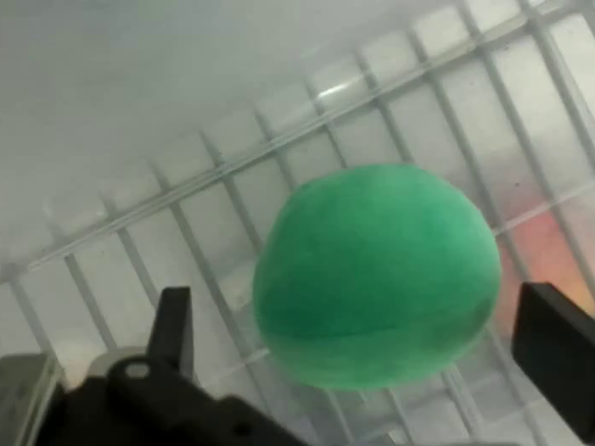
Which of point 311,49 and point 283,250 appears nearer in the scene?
point 283,250

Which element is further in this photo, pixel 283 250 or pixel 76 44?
pixel 76 44

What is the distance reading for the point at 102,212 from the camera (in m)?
0.201

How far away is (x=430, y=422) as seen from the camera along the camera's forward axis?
8.37 inches

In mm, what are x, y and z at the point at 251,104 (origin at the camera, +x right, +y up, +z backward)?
(-16, 39, -208)

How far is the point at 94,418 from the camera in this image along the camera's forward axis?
108 mm

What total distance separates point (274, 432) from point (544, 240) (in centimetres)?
15.6

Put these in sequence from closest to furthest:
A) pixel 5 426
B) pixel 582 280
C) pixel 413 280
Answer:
pixel 5 426 < pixel 413 280 < pixel 582 280

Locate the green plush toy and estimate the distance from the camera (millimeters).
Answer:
(378, 278), 151 millimeters

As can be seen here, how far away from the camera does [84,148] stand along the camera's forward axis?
20.1 cm

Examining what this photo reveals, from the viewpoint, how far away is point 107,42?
7.79 inches

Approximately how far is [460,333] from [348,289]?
0.101ft

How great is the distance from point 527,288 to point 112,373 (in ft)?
0.352

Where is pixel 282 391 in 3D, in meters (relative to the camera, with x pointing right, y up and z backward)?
(-0.005, -0.057, -0.207)

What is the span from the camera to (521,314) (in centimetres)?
16.7

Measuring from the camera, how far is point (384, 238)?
0.153m

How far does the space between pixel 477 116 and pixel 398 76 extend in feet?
0.098

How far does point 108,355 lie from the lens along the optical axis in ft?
0.655
